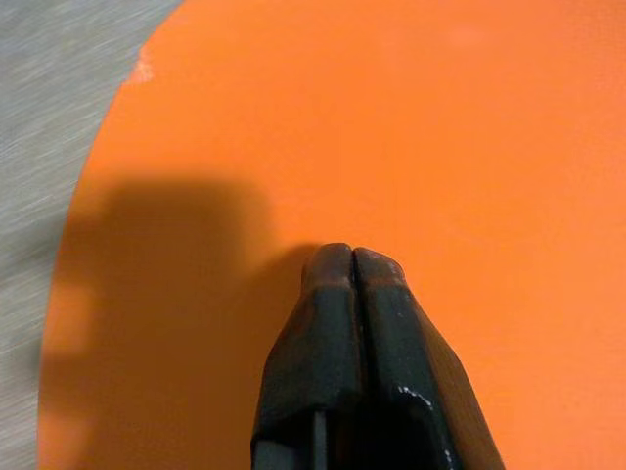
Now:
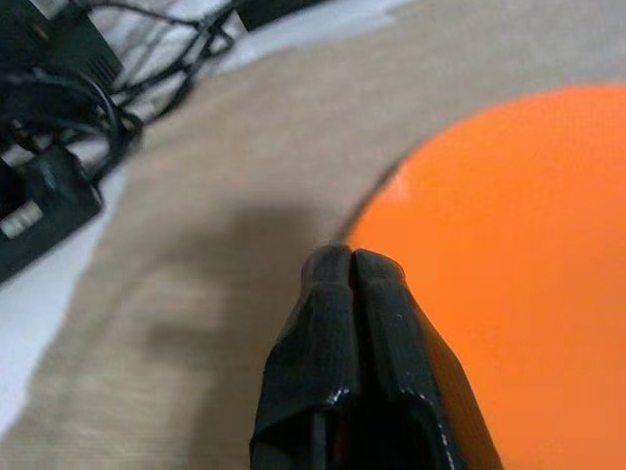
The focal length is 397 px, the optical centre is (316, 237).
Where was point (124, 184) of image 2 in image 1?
out of view
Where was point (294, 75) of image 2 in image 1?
out of view
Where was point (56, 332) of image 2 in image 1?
out of view
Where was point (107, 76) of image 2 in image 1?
out of view
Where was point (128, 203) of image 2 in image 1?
out of view
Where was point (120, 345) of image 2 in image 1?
out of view
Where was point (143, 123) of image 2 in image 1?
out of view
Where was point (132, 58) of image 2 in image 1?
out of view
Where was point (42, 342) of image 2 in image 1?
out of view
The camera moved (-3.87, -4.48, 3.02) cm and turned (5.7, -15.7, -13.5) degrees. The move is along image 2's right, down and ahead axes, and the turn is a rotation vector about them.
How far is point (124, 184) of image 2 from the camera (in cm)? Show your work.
Same point in image 1: out of view, so can't triangulate
Depth by eye ≈ 28.4 cm
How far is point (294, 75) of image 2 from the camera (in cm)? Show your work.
Same point in image 1: out of view, so can't triangulate
Depth by eye ≈ 28.0 cm
